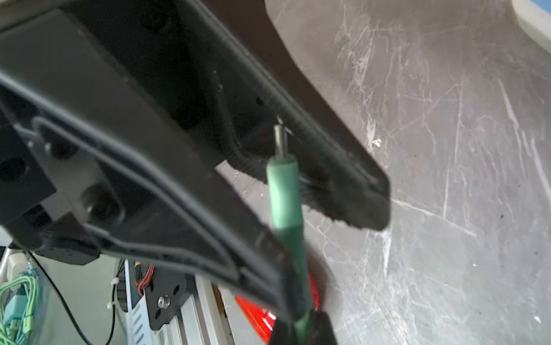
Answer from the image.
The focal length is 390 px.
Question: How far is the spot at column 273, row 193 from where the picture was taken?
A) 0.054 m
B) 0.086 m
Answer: B

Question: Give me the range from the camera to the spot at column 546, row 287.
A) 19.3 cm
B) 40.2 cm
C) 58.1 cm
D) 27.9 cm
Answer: A

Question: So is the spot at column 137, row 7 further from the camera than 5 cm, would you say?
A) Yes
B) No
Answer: A

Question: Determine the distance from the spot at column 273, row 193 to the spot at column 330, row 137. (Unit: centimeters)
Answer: 1.9 cm

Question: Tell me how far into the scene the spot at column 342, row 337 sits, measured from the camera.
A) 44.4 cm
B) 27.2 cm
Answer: B

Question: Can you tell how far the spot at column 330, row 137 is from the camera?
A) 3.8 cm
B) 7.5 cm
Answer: B

